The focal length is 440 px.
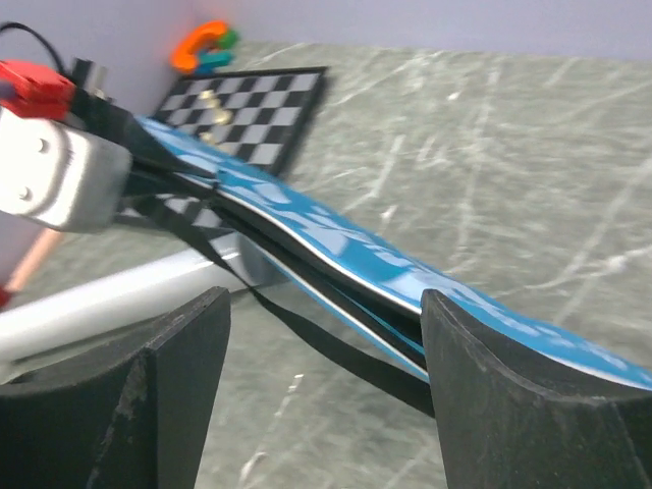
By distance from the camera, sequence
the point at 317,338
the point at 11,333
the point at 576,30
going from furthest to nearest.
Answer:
the point at 11,333 > the point at 576,30 > the point at 317,338

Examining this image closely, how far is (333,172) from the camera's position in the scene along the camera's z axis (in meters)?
0.580

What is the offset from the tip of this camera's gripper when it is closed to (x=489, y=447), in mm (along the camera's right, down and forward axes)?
(30, 19, -70)

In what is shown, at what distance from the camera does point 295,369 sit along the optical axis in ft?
1.490

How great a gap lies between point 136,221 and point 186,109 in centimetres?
22.4

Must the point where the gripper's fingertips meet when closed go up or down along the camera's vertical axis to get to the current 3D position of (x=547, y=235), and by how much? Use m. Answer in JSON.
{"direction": "up", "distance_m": 0.027}

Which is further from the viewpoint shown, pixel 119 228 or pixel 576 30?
pixel 119 228

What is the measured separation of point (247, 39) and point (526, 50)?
0.520 meters

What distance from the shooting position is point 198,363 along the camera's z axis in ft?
0.385

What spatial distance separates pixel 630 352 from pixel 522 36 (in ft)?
1.340

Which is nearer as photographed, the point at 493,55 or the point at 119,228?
the point at 493,55

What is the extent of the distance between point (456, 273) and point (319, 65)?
445mm

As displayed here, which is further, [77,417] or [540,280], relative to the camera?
[540,280]

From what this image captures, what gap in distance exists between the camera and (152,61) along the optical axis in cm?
81.4

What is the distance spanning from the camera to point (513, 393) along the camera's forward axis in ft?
0.224

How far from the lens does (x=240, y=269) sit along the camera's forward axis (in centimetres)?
49.0

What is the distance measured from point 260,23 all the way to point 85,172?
727mm

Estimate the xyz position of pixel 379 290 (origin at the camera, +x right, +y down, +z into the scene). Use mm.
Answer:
(28, 24, 227)

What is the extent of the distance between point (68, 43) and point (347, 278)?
701mm

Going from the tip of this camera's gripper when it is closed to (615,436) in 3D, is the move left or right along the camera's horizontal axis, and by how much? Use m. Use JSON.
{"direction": "right", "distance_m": 0.032}

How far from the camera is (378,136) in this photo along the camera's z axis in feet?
1.926

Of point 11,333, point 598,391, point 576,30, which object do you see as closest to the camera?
point 598,391

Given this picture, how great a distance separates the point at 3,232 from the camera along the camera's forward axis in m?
0.696

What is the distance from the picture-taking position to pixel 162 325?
10.8 cm

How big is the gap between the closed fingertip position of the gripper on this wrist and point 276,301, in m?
0.365

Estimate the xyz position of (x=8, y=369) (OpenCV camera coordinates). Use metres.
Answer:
(-0.430, 0.169, 0.609)

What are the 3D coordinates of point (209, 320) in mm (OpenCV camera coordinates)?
(-33, 21, 126)
